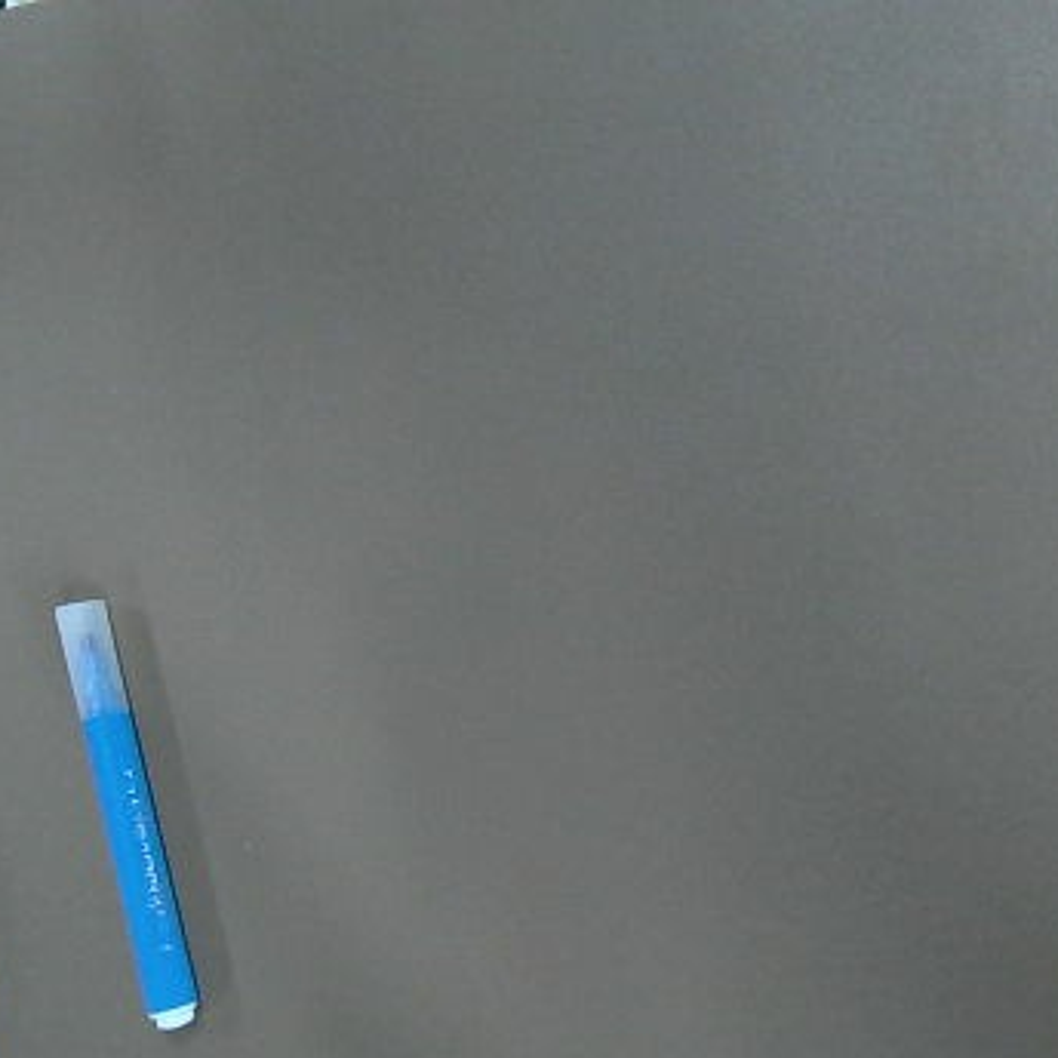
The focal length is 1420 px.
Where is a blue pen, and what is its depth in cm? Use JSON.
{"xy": [124, 791], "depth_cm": 43.4}
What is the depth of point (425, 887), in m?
0.417
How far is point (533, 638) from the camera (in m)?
0.404
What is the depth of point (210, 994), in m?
0.439
